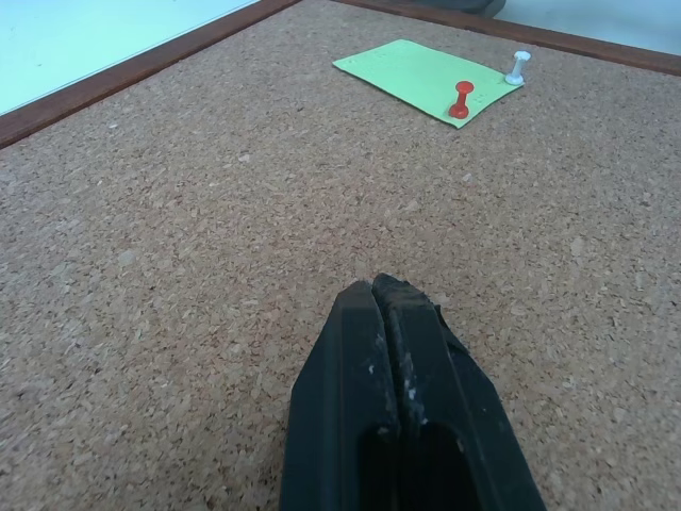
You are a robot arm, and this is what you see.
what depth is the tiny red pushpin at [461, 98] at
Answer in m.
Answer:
0.163 m
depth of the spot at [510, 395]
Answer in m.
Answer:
0.091 m
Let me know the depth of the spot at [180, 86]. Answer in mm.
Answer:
182 mm
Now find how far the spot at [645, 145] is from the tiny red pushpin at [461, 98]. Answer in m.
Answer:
0.071 m
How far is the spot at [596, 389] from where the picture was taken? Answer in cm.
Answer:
9.2 cm
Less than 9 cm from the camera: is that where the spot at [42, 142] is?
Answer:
No
